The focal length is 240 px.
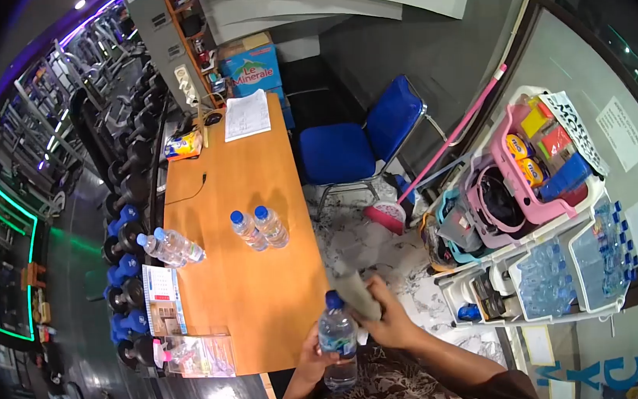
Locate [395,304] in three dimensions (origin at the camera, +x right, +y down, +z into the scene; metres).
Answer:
(0.119, 0.162, 0.332)

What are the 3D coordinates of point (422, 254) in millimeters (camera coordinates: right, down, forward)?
(727, 379, 1533)

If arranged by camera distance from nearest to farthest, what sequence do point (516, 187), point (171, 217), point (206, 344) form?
point (516, 187), point (206, 344), point (171, 217)

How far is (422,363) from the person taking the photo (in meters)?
0.30

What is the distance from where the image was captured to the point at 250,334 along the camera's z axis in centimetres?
64.6

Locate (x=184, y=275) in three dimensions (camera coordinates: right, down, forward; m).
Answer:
(-0.504, 0.272, 0.757)

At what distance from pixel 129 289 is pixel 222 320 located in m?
0.37

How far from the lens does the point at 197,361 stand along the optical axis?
0.60 metres

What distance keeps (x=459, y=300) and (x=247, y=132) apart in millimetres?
1660

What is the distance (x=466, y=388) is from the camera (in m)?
0.25

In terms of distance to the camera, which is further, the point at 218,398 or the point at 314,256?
the point at 218,398

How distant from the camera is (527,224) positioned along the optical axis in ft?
2.14

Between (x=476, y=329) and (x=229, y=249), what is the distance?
1655mm

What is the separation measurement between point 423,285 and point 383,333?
1.33 metres

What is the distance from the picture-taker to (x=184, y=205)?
899 mm

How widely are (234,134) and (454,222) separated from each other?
115.9 cm

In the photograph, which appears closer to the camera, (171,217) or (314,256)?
(314,256)

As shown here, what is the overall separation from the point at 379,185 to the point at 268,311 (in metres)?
1.38

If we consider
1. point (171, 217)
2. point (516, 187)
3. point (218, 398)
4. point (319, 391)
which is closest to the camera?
point (319, 391)

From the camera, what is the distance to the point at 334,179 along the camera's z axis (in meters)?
1.33

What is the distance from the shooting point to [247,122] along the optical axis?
1.09 metres

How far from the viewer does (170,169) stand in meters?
1.00
